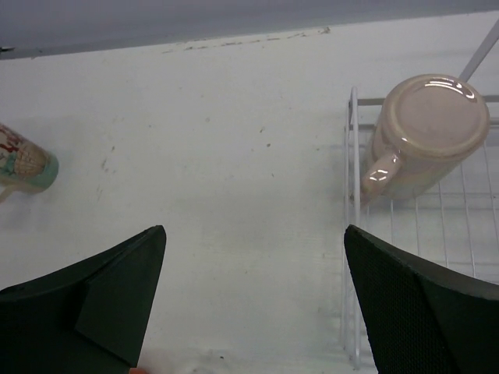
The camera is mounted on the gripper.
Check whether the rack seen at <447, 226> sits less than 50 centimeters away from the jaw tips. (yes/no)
Yes
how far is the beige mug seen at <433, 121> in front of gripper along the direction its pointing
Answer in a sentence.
The approach depth from the fingertips to the beige mug seen at <433, 121> is about 12.1 centimeters.
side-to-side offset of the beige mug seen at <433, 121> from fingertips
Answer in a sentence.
To be in line with the beige mug seen at <433, 121>, the fingertips should slide 14.6 centimeters right.
